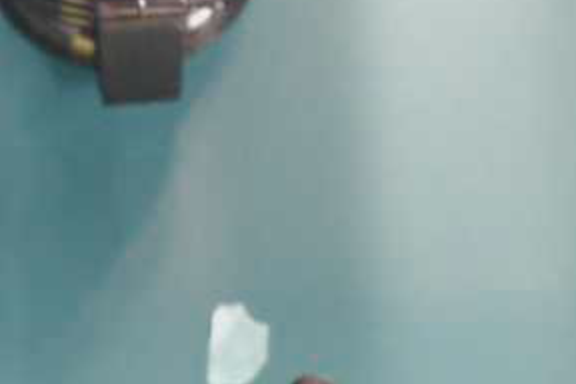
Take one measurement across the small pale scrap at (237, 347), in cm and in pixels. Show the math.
Real size ≈ 1.3 cm
Endpoints: (209, 346), (268, 350)
Apparent size = √((268 − 209)² + (350 − 346)²) = 59 px
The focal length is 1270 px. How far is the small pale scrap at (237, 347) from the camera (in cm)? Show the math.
Distance from the camera = focal length × real size ÷ apparent size = 1270 × 1.3 ÷ 59 = 28.0 cm
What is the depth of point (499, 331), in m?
0.267
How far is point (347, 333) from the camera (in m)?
0.268
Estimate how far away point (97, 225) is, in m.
0.276
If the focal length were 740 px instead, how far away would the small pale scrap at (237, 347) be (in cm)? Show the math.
Distance from the camera = focal length × real size ÷ apparent size = 740 × 1.3 ÷ 59 = 16.3 cm
